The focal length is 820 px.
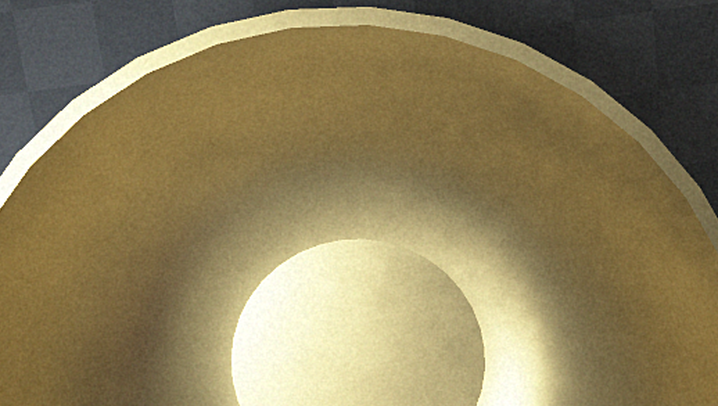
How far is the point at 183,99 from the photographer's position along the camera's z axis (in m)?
0.161

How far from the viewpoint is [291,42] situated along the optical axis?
151 millimetres

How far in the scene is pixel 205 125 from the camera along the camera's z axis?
0.562 ft

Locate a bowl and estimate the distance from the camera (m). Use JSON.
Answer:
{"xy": [344, 323], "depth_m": 0.198}

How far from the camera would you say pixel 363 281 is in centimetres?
19.7

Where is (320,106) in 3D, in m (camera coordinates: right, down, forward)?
(-0.008, -0.020, 0.175)

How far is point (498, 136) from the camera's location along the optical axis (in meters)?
0.172

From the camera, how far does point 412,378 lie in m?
0.199

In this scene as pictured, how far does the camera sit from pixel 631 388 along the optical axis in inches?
7.07

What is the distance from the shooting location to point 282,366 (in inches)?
7.86

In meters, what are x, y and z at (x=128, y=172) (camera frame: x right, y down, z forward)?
(-0.047, -0.006, 0.171)
